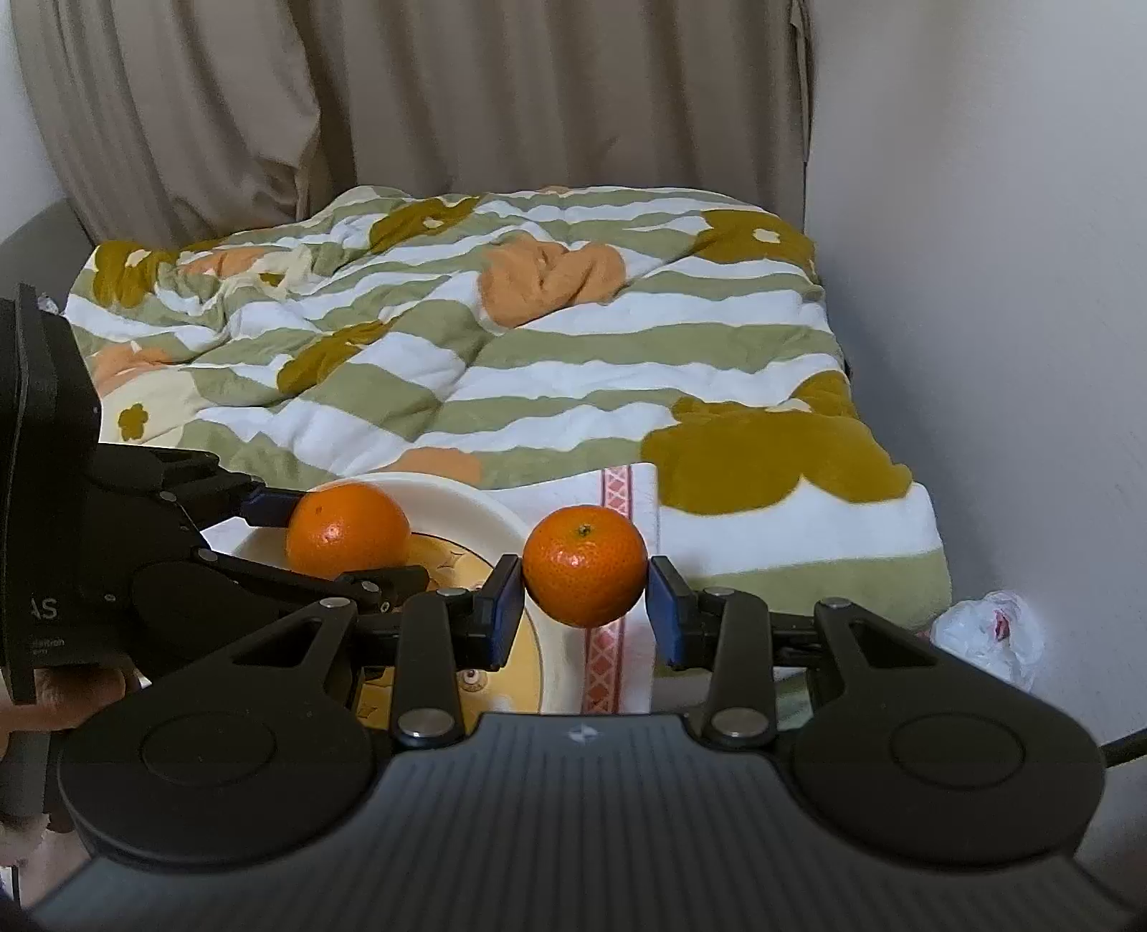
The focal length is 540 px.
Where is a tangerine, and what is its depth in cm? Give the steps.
Position in the image: (583, 561)
Edges: (584, 505), (584, 627)
Span in pixels = 627 − 505 = 122 px
Physical span ≈ 3.2 cm
Distance from the camera = focal length × physical span / span in pixels = 540 × 3.2 / 122 = 14.2 cm
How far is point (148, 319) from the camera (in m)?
0.82
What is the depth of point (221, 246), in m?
1.03
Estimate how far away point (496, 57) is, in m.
0.98
